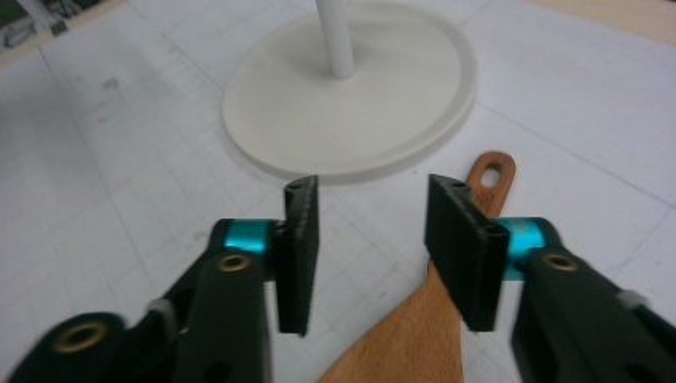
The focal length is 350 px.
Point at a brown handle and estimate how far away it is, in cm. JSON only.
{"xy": [488, 195], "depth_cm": 19.9}
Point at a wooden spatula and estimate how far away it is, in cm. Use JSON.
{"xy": [407, 351], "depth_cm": 16.4}
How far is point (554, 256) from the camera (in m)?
0.07
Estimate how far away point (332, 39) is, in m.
0.25
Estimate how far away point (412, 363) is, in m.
0.16
